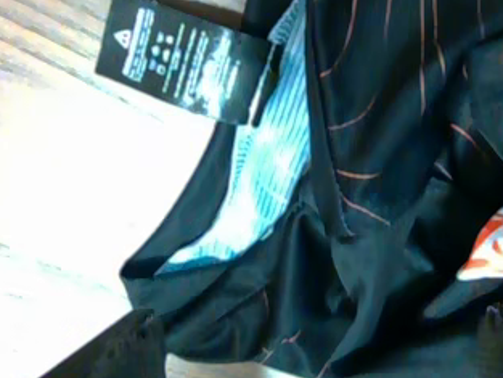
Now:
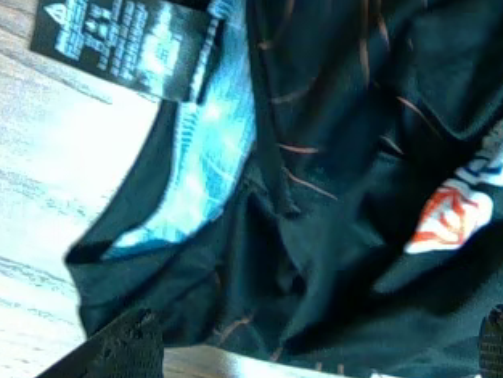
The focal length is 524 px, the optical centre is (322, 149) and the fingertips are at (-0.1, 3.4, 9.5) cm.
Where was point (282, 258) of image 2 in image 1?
[331, 280]
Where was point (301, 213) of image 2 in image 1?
[354, 237]
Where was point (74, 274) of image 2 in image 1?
[128, 287]
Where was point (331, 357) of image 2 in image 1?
out of view
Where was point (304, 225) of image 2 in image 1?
[356, 249]
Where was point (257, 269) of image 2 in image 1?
[307, 290]
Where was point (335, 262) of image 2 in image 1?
[385, 287]
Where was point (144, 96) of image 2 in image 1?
[202, 118]
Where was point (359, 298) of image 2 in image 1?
[408, 323]
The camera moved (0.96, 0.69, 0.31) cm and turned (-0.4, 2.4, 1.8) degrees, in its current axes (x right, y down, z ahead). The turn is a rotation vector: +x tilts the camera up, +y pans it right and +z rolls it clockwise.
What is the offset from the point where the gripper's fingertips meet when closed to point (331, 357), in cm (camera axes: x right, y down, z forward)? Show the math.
Match in image 1: out of view, so can't triangulate
Depth by eye ≈ 19.4 cm
Right of the camera = (x - centre x) · depth / focal length = (331 - 322) · 19.4 / 524 = 0.3 cm
Down from the camera = (y - centre y) · depth / focal length = (357 - 149) · 19.4 / 524 = 7.7 cm
From the fingertips = (right, down, depth) - fingertips = (0.3, 7.7, 19.4) - (-0.1, 3.4, 9.5) = (0.4, 4.3, 9.9) cm
If I closed now, would that point be between the fingertips? no
